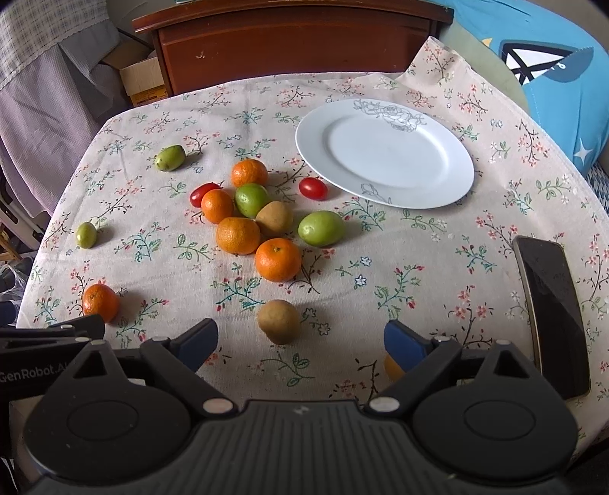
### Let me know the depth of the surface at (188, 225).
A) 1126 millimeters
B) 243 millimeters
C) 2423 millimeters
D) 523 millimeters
B

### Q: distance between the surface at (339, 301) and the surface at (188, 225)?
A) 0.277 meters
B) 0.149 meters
B

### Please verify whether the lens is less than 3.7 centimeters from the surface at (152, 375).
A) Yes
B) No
B

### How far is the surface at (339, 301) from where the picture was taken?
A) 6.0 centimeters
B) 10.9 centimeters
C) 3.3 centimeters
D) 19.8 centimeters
D

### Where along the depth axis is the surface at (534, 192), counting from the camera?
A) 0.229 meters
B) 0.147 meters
A

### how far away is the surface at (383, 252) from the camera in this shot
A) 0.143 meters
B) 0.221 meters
B

